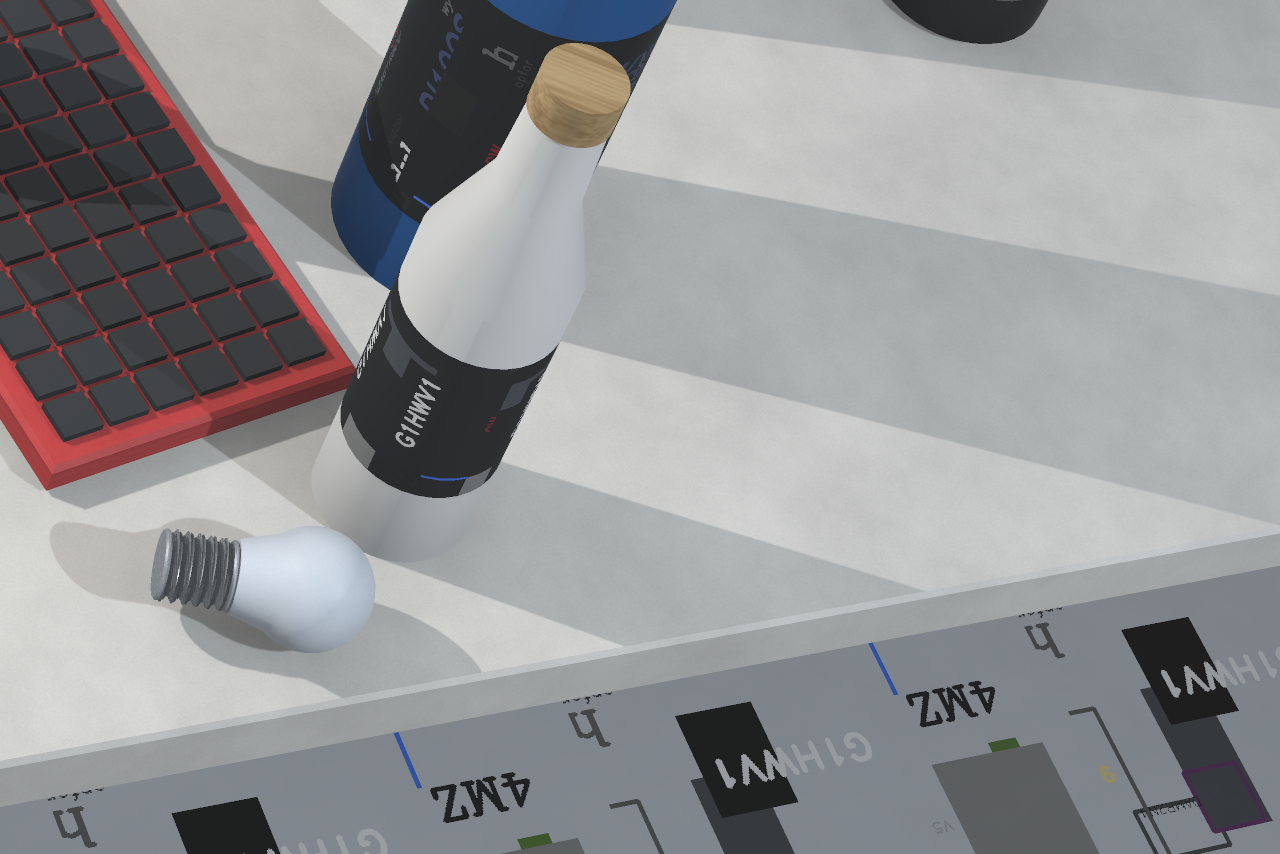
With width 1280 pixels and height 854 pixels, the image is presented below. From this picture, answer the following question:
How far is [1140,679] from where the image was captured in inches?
110.69

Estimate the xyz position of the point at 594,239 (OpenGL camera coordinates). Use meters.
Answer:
(-0.018, 0.072, -1.662)

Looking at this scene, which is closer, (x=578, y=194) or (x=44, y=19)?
(x=578, y=194)

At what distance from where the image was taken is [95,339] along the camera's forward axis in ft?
5.025

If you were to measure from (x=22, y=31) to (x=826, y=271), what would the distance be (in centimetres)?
32.7

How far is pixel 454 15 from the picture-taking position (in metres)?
1.515

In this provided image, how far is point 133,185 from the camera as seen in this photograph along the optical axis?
1.581 m

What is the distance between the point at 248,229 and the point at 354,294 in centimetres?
4.8

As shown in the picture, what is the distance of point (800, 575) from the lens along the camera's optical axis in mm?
1593

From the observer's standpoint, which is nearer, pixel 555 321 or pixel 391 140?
pixel 555 321

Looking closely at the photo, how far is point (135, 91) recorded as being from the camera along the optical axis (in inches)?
63.47

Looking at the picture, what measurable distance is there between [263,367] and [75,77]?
143mm

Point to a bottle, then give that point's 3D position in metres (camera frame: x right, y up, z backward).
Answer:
(471,324), at (-0.056, 0.034, -1.435)

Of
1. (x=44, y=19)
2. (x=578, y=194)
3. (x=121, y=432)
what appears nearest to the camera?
(x=578, y=194)

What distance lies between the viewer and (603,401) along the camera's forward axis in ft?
5.293

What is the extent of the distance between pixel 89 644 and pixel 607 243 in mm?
297

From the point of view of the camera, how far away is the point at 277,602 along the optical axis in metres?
1.470

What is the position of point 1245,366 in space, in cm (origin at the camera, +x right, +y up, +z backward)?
(24.4, 2.4, -173.4)
